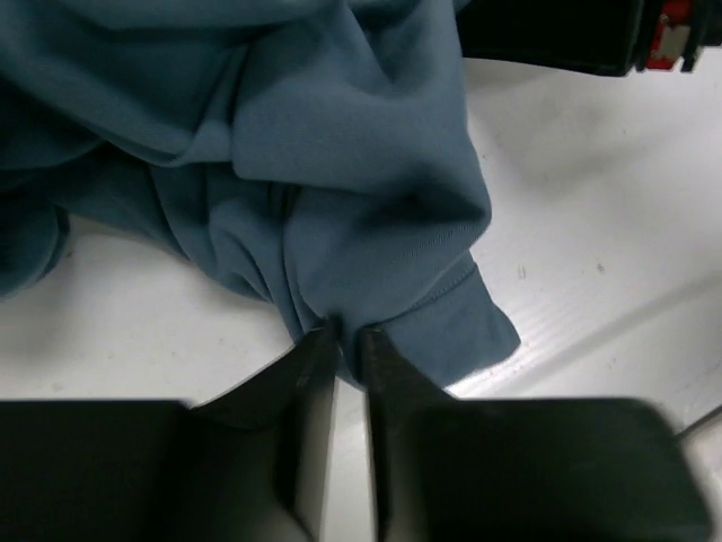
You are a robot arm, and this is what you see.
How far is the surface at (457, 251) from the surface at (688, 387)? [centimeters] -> 18.1 centimeters
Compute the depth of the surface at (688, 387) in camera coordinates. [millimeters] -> 239 millimeters
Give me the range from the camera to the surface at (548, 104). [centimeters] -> 22.6 centimeters
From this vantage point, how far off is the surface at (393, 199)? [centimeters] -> 16.0 centimeters
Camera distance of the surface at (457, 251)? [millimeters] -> 157 millimeters
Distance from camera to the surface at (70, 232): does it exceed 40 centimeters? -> no
